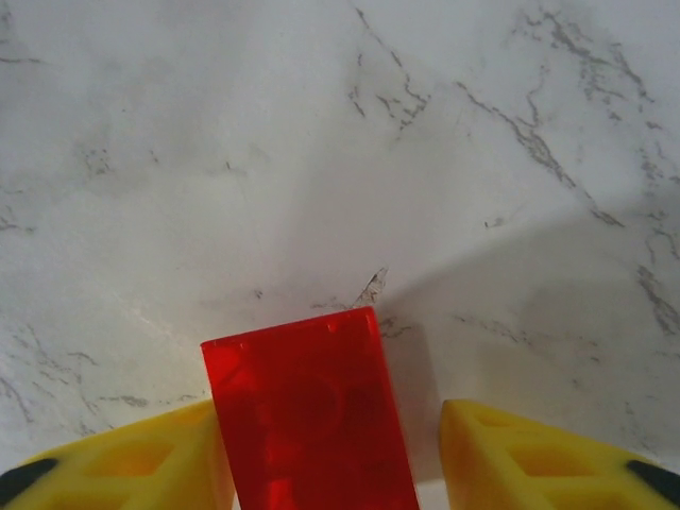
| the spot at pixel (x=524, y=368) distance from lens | 9cm |
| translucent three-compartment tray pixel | not in frame |
